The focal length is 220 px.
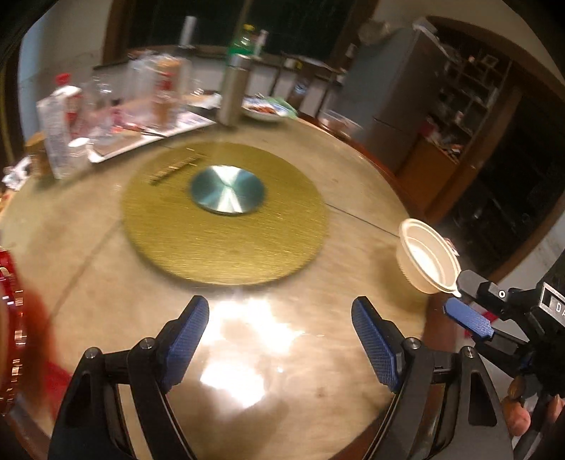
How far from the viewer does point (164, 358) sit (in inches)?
2.41

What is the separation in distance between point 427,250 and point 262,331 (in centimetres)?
32.0

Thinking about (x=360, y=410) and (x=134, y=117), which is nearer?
(x=360, y=410)

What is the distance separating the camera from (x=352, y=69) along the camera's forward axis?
4.370 ft

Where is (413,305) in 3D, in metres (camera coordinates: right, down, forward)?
(0.221, 0.123, 0.303)

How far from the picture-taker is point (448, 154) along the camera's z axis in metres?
1.391

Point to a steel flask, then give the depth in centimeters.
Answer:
(235, 90), 42.4 centimeters

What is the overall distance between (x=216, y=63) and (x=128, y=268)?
1558 mm

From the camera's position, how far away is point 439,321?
293 millimetres

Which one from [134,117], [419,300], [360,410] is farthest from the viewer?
[134,117]

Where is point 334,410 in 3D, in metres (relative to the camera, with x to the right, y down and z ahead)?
(0.057, 0.192, 0.171)

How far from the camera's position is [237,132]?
0.509m

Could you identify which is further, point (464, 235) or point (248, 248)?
point (464, 235)

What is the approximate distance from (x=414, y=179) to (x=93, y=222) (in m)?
2.134

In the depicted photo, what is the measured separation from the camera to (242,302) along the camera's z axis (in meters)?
0.232

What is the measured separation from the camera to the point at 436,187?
1.534 m

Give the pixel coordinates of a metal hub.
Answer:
(228, 189)

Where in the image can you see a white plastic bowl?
(426, 257)

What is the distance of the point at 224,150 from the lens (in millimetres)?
393

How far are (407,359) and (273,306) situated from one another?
0.191m
